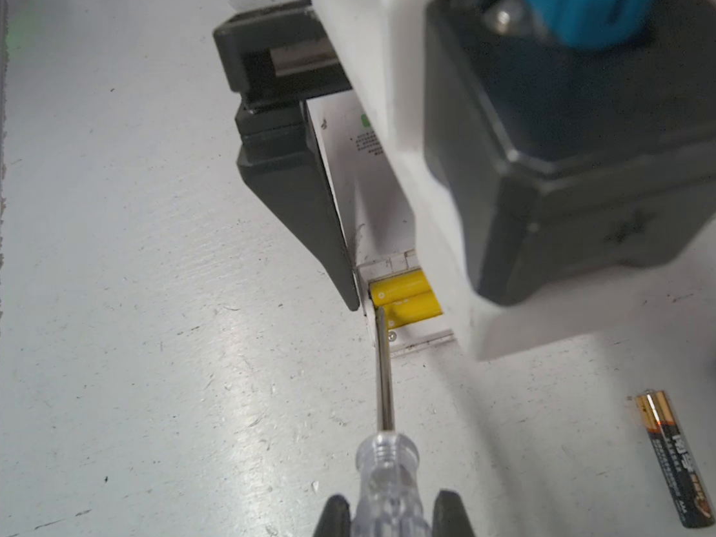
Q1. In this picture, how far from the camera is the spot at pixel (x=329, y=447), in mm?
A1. approximately 174 mm

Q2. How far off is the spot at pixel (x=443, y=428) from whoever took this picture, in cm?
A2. approximately 17.0 cm

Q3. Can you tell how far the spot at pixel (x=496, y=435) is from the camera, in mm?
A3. approximately 166 mm

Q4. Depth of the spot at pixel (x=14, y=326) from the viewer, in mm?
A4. approximately 218 mm

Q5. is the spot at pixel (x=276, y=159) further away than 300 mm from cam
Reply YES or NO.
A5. NO

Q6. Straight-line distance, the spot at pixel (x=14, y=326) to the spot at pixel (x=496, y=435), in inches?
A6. approximately 9.1 in

